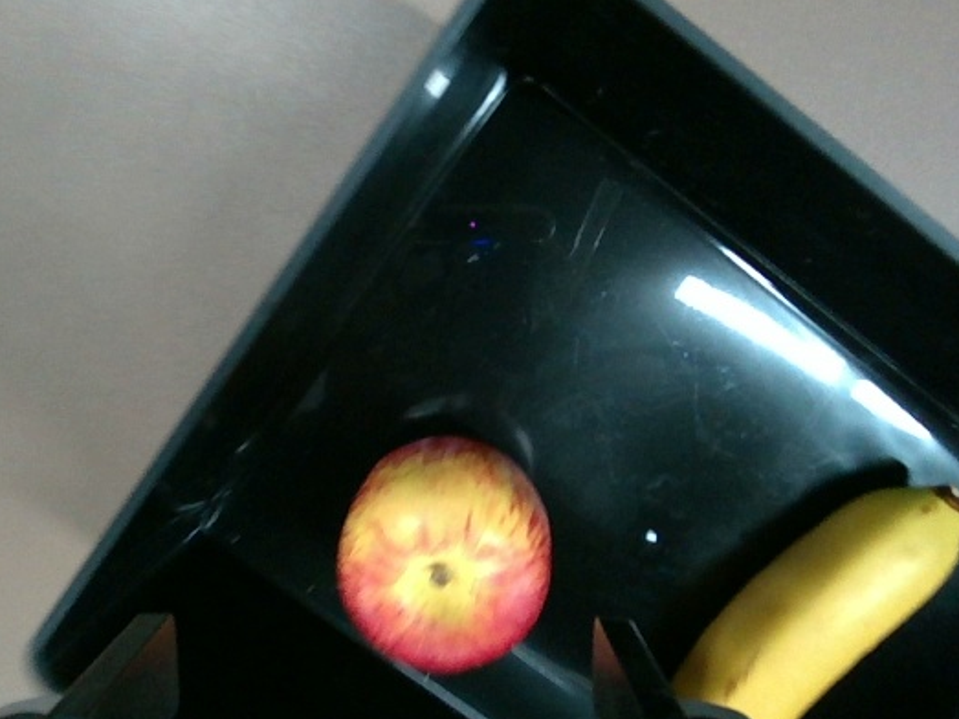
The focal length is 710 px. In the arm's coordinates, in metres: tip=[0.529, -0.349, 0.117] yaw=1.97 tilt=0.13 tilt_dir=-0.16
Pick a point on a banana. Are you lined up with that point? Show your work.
Banana: at (853, 580)
Where the gripper would land: (410, 547)
Offset right in the picture ≈ 0.151 m
Offset up in the picture ≈ -0.025 m
Picture right, in the arm's axes = (cos(yaw), sin(yaw)) = (cos(1.97), sin(1.97)) = (-0.389, 0.921)
Picture up, in the arm's axes = (-sin(yaw), cos(yaw)) = (-0.921, -0.389)
Move = offset right · picture right + offset up · picture up = 0.151 · (-0.389, 0.921) + (-0.025) · (-0.921, -0.389) = (-0.036, 0.149) m
Target = tip + move = (0.529, -0.349) + (-0.036, 0.149) = (0.493, -0.200) m
Distance to move = √((-0.036)² + 0.149²) = 0.153 m
Lined up (within 0.02 m)? 0.153 ≥ 0.02, so no
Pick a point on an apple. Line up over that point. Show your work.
Apple: at (446, 530)
Where the gripper would land: (410, 547)
Offset right in the picture ≈ 0.011 m
Offset up in the picture ≈ 0.006 m
Picture right, in the arm's axes = (cos(yaw), sin(yaw)) = (cos(1.97), sin(1.97)) = (-0.389, 0.921)
Picture up, in the arm's axes = (-sin(yaw), cos(yaw)) = (-0.921, -0.389)
Move = offset right · picture right + offset up · picture up = 0.011 · (-0.389, 0.921) + 0.006 · (-0.921, -0.389) = (-0.010, 0.008) m
Target = tip + move = (0.529, -0.349) + (-0.010, 0.008) = (0.519, -0.341) m
Distance to move = √((-0.010)² + 0.008²) = 0.013 m
Lined up before moving (within 0.02 m)? 0.013 < 0.02, so yes
